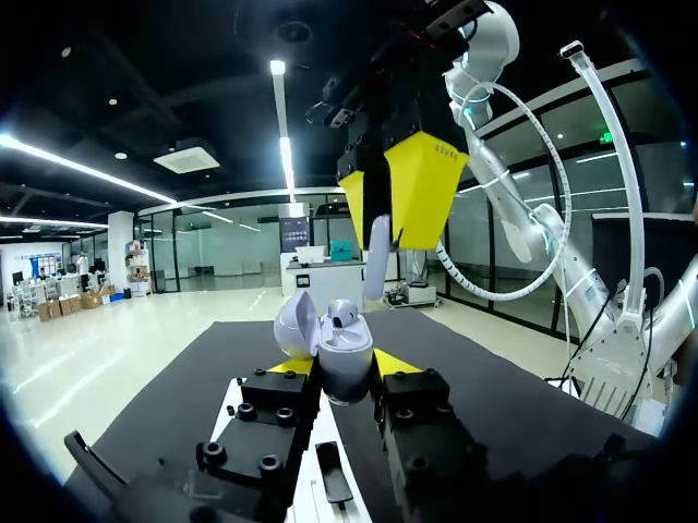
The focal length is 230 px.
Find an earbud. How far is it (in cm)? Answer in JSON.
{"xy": [343, 311], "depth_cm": 10.8}
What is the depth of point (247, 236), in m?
4.595
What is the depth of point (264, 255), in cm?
465.3
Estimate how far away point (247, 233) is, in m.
4.598
